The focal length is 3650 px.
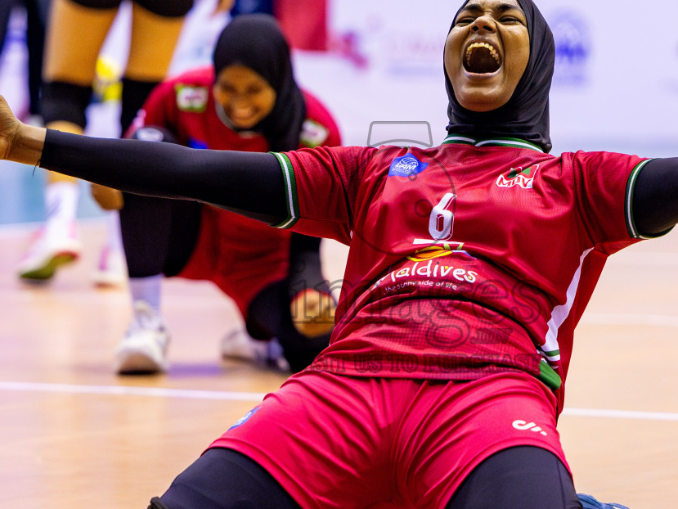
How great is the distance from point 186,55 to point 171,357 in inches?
689

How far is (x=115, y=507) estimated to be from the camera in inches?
266

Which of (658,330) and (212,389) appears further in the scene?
(658,330)

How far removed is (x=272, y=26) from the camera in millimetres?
9848

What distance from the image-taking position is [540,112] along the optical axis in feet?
20.6

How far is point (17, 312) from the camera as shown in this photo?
484 inches

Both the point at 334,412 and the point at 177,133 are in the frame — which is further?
the point at 177,133

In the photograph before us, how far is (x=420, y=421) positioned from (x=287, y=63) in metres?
4.18

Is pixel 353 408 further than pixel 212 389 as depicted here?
No

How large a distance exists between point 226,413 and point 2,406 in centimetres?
58

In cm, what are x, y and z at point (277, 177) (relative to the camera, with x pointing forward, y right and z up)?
(607, -10, 13)

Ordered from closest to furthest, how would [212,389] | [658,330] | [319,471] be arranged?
[319,471], [212,389], [658,330]

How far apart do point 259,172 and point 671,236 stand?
12343 mm

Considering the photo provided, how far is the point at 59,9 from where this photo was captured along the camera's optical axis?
43.0ft

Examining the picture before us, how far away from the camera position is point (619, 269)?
49.7ft

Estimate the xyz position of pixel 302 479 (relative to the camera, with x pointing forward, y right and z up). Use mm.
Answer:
(5581, -56, -343)

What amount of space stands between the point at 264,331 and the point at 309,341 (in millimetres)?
429

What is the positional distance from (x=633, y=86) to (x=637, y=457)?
2246 cm

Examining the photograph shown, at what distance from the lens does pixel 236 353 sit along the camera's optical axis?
34.7ft

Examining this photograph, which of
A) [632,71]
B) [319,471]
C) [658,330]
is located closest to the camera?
[319,471]

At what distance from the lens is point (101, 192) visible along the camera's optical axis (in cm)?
991

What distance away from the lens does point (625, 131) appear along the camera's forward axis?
3005 centimetres

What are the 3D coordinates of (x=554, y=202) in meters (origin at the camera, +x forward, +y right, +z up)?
(5.97, 0.35, 0.09)
